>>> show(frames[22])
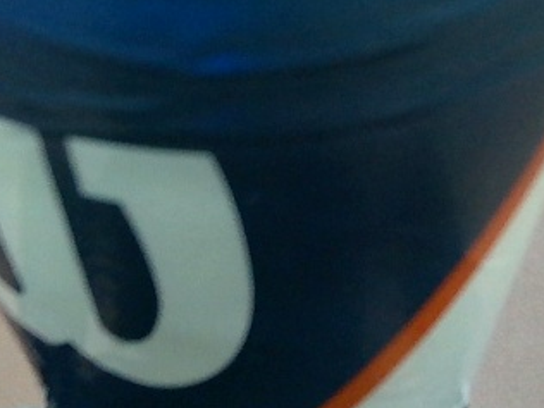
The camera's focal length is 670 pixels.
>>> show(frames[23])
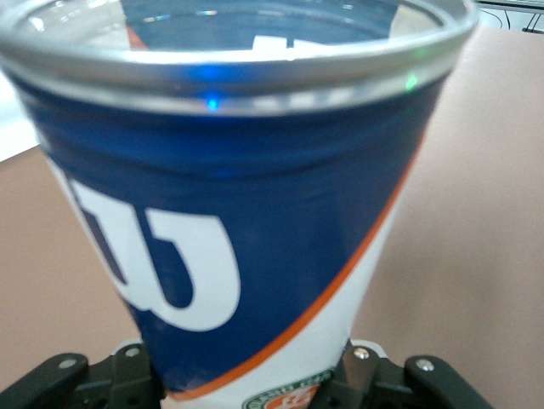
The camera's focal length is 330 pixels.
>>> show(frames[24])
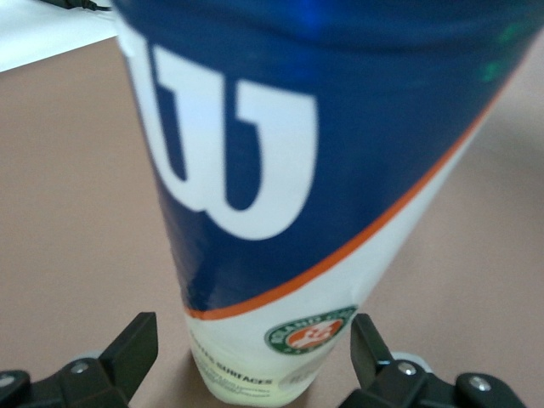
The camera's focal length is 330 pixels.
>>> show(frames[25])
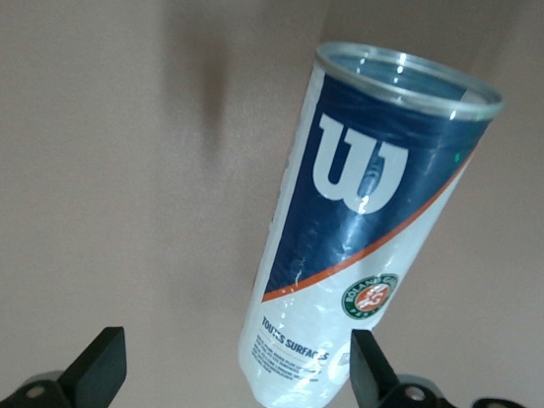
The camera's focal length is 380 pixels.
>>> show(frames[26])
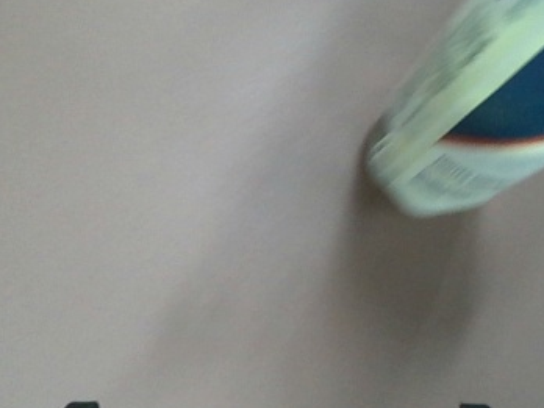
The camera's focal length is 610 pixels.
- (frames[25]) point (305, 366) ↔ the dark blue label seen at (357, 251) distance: 8.2 centimeters.
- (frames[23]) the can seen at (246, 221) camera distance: 6.1 centimeters.
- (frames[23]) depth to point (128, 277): 6.8 centimeters.
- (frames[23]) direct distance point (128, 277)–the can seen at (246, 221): 2.9 centimeters.
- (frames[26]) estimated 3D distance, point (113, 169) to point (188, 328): 8.7 centimeters.
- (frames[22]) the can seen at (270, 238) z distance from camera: 6.4 centimeters.
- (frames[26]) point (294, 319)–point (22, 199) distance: 14.3 centimeters.
